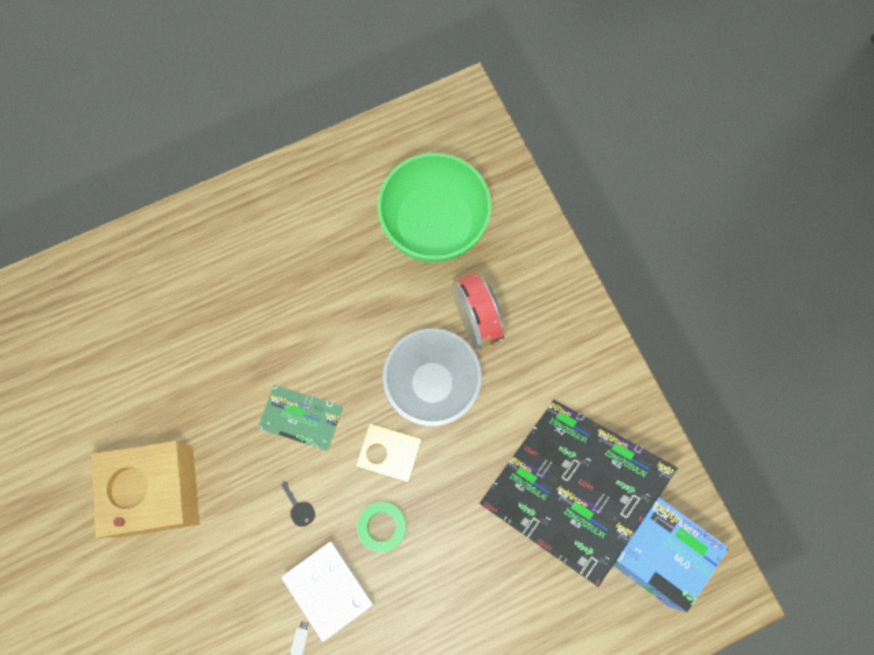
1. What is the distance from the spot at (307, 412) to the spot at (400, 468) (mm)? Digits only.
126
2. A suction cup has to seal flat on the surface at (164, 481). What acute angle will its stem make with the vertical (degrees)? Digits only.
0
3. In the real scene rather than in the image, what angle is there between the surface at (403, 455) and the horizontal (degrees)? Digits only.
0
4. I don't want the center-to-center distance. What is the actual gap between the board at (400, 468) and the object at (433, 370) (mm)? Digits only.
25
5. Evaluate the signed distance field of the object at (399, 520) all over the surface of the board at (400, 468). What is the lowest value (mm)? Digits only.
29
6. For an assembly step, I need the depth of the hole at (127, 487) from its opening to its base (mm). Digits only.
15
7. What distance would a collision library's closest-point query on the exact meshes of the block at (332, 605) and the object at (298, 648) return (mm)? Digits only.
9
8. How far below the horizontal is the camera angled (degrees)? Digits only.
76
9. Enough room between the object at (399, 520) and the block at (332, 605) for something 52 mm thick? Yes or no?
No.
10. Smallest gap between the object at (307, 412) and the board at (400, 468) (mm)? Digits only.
36
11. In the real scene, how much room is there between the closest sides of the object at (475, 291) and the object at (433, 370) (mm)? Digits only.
6
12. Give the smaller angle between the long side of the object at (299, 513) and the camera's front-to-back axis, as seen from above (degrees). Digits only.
32
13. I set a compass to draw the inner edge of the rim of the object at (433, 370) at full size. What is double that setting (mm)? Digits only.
102
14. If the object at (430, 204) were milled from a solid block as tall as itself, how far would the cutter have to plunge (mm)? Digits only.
46
